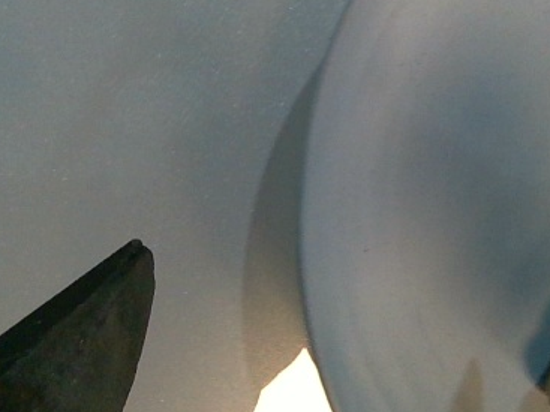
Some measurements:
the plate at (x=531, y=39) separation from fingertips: 3.1 inches
